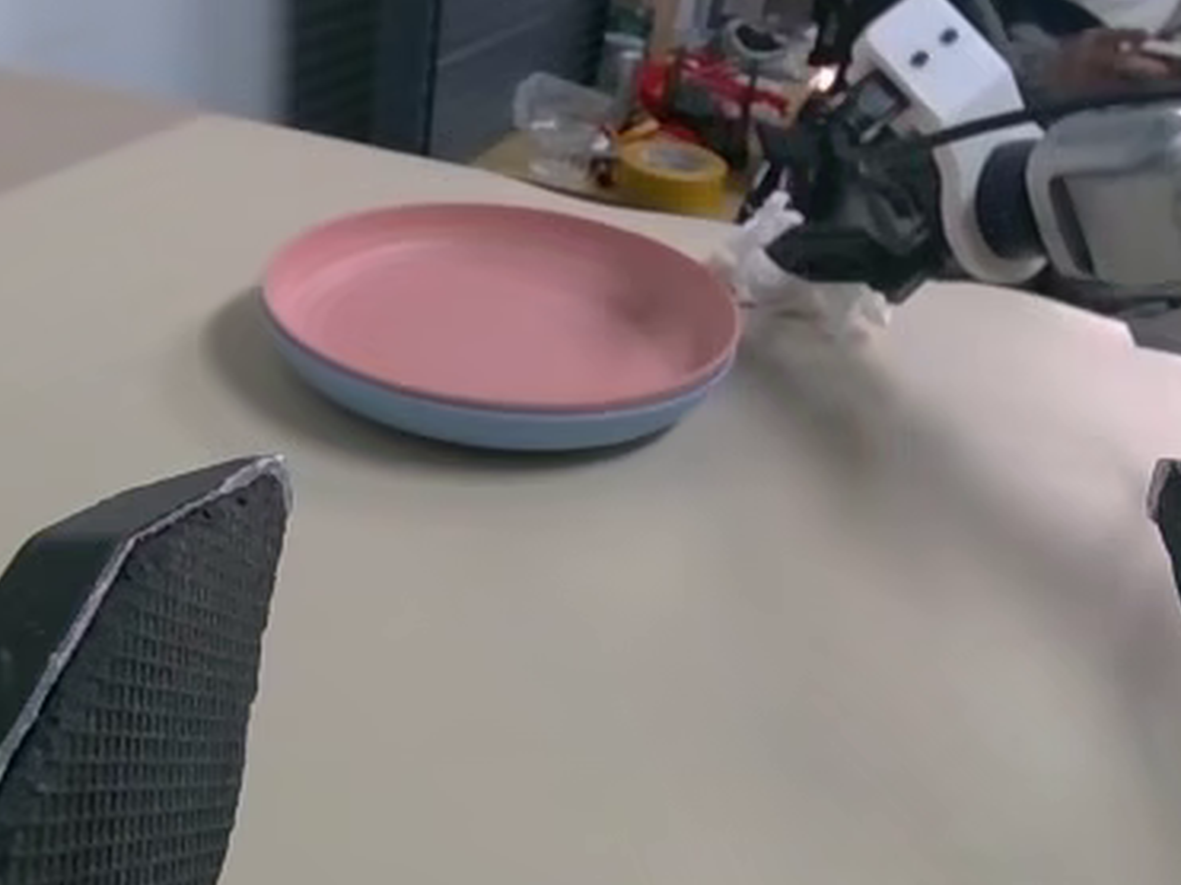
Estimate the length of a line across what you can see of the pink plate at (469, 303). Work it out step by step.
Actual size ≈ 19.2 cm
Endpoints: (266, 278), (736, 336)
Size in the image = √((736 - 266)² + (336 - 278)²) = 474 px
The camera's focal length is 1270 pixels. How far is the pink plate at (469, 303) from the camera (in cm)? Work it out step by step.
Depth = focal length × actual size / size in the image = 1270 × 19.2 / 474 = 51.4 cm
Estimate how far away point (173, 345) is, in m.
0.494
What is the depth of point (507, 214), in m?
0.599
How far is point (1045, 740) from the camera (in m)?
0.358
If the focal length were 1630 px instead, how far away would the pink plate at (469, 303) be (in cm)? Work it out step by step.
Depth = focal length × actual size / size in the image = 1630 × 19.2 / 474 = 66.0 cm
